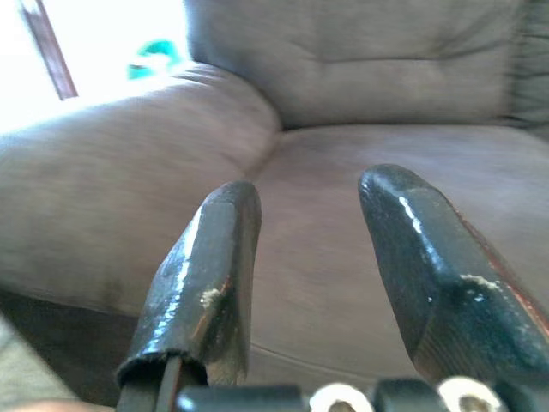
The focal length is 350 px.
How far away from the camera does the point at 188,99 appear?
0.486 metres

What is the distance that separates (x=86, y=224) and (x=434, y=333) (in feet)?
0.901

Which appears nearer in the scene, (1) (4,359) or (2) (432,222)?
(2) (432,222)

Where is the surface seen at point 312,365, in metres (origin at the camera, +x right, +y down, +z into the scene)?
(0.035, 0.146, 0.301)

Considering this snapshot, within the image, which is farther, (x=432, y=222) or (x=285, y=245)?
(x=285, y=245)

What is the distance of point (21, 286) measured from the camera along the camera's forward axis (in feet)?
0.894

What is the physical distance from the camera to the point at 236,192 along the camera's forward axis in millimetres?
79

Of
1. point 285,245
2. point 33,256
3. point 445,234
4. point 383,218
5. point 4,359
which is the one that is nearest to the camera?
point 445,234

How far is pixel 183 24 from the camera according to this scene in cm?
70.7

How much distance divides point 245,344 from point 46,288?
0.269 m

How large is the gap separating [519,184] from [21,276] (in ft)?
1.666

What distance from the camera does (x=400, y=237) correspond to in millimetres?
72

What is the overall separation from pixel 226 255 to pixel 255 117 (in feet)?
1.830

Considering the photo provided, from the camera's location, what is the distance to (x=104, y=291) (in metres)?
0.274

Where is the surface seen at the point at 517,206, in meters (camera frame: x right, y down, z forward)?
(0.261, 0.008, 0.362)

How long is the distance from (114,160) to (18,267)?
0.383 ft

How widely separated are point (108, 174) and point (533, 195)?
0.444 meters

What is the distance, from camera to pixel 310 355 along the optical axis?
301 mm

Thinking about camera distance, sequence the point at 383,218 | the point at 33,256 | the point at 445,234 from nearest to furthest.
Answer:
the point at 445,234 < the point at 383,218 < the point at 33,256

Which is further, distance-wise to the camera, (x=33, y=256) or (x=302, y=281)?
(x=302, y=281)

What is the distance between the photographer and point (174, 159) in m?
0.365

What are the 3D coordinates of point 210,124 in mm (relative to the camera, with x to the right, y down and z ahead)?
(-85, -102, 465)

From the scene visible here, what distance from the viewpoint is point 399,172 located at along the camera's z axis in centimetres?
8.4
